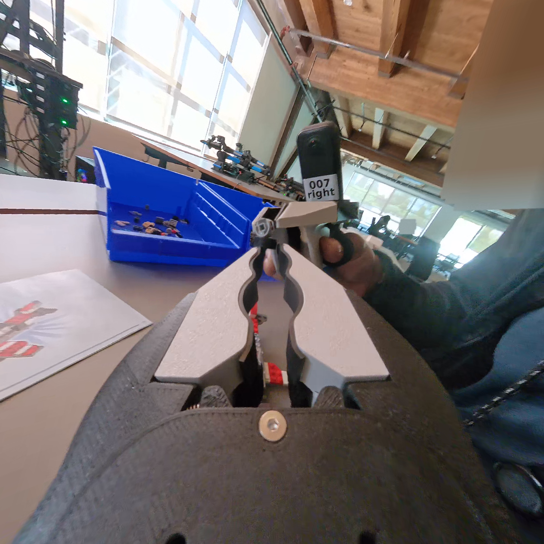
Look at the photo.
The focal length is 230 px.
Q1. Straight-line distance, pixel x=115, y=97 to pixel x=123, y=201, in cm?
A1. ~274.8 centimetres

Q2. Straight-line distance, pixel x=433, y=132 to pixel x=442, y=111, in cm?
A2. ~139.6 centimetres

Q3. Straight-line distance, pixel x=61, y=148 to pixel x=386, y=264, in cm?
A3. ~178.1 centimetres

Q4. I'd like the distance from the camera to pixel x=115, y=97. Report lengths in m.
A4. Depth: 2.336 metres.

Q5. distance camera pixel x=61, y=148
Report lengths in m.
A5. It's roughly 1.272 metres from the lens.

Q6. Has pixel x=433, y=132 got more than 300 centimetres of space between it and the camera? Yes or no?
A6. yes

